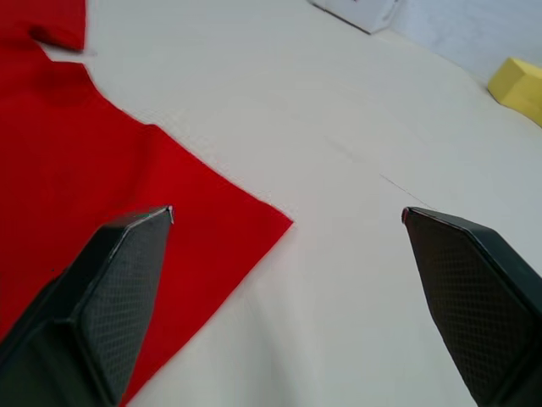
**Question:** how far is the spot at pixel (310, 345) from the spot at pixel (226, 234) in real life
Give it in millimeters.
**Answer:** 71 mm.

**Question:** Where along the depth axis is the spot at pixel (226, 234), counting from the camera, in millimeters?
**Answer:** 182 mm.

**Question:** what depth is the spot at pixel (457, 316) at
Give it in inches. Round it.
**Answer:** 3 in.

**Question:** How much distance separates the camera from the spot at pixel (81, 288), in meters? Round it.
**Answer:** 0.06 m.

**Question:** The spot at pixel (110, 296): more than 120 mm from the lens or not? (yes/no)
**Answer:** No.

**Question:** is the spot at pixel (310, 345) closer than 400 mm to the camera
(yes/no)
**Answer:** Yes.

